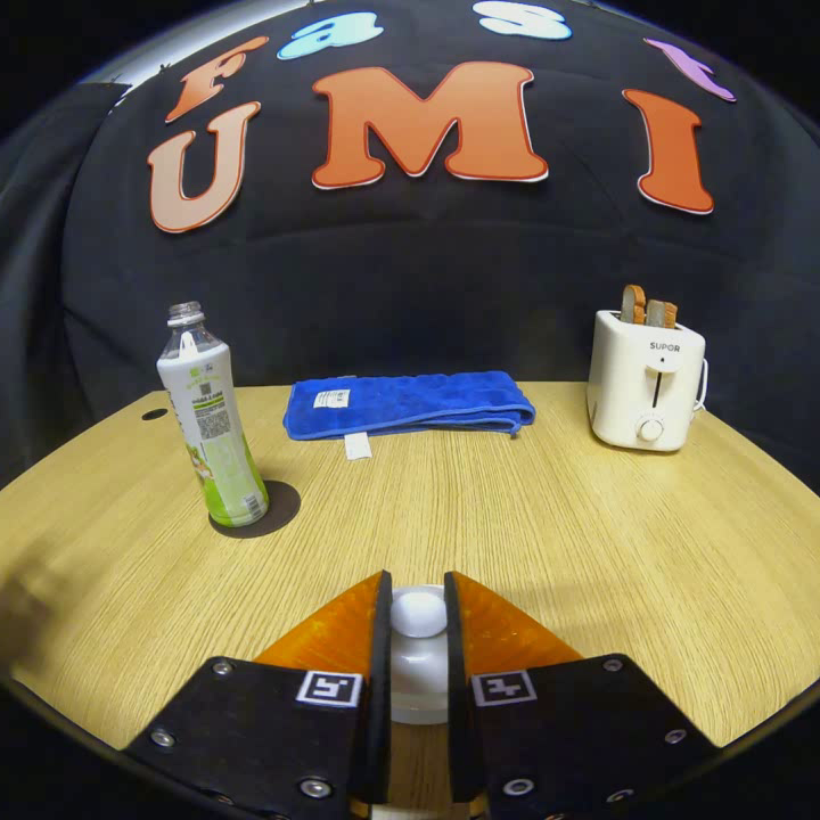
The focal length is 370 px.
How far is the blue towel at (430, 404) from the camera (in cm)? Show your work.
Actual span: about 38.0 cm
Edge pixels: (287, 409), (527, 401)
Apparent span = sqrt((527 - 287)^2 + (409 - 401)^2) = 240 px
Depth = focal length * actual span / apparent span = 370 * 38.0 / 240 = 58.6 cm
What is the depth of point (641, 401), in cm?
39.6
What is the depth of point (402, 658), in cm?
10.4
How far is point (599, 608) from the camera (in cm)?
20.5
